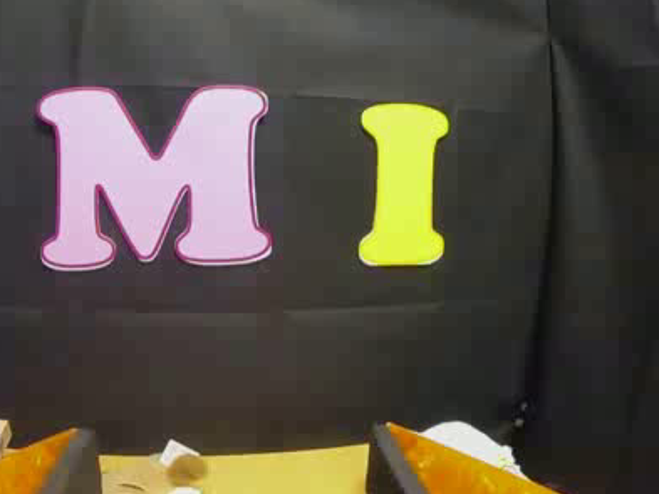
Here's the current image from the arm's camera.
camera to the point at [624, 315] distance pls
Measure in millimetres. Number only.
=> 872
Say the depth of the point at [337, 82]. Measure in millimetres. Number only.
=> 835
310 mm — is the point at [654, 67] closer than that to the camera?
=> No
Is the point at [89, 282] more in the foreground than the point at [601, 355]?
=> Yes
Tell me the distance between the camera and the point at [232, 161]. Measure in millimetres. Number only.
=> 798
